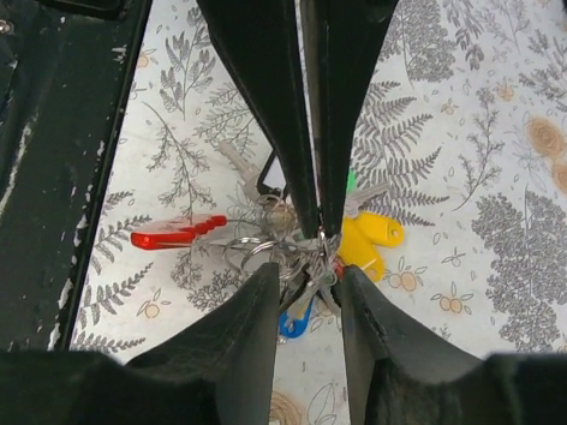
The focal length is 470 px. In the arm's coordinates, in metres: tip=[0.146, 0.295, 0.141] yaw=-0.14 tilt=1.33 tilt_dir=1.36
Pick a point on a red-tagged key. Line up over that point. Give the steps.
Red-tagged key: at (194, 227)
Spot straight below the gripper: (249, 348)
Gap right in the image ≈ -0.038 m
Gap up in the image ≈ 0.064 m
Image right, in the arm's axes = (cos(yaw), sin(yaw)) = (cos(-0.14), sin(-0.14)) = (0.990, -0.140)
Image up, in the arm's axes = (-sin(yaw), cos(yaw)) = (0.140, 0.990)
Move = gap right * image right + gap up * image up = -0.038 * (0.990, -0.140) + 0.064 * (0.140, 0.990) = (-0.029, 0.069) m
Goal = tip + move = (0.146, 0.295) + (-0.029, 0.069) = (0.117, 0.364) m
Length of the move = sqrt((-0.029)^2 + 0.069^2) = 0.075 m
Lined up before moving (within 0.02 m)? 0.075 >= 0.02, so no
